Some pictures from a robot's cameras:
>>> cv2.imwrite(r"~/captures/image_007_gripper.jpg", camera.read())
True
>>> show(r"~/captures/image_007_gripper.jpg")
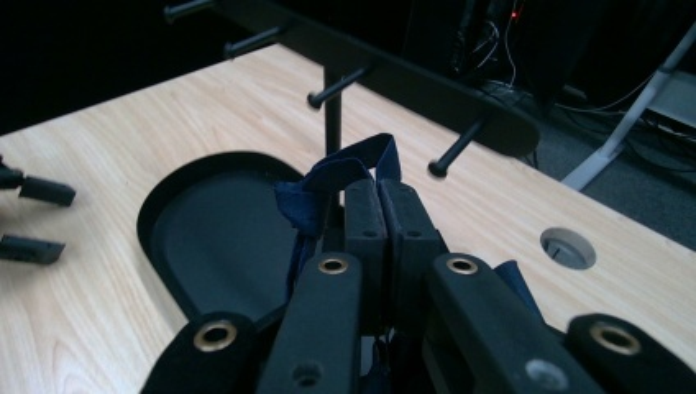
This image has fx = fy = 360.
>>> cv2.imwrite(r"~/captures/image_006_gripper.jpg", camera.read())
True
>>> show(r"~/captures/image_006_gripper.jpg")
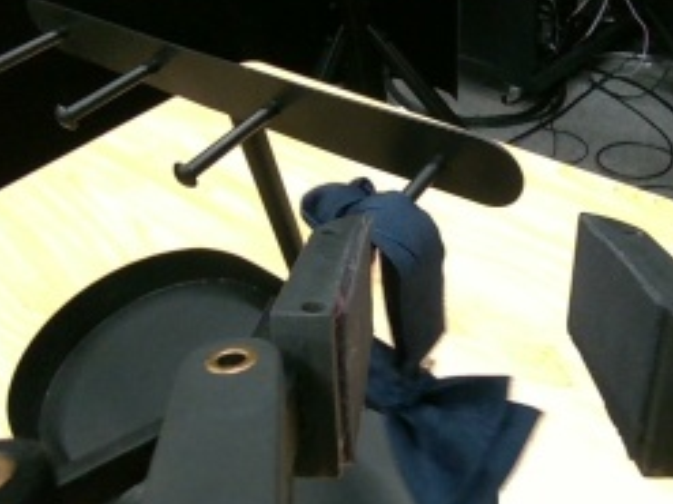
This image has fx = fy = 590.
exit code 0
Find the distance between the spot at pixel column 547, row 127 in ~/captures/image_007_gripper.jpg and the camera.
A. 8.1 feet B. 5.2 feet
B.
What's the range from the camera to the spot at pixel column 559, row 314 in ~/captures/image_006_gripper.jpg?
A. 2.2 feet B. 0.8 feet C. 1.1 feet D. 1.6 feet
C.
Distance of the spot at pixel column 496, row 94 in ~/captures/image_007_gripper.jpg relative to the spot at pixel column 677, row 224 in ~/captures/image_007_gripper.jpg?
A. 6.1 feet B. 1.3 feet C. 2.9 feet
C.
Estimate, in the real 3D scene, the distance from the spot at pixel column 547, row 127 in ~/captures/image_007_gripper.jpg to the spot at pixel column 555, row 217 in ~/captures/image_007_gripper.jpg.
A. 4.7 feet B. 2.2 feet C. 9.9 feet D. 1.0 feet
A.
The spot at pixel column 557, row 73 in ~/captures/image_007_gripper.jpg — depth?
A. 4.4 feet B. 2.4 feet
A.
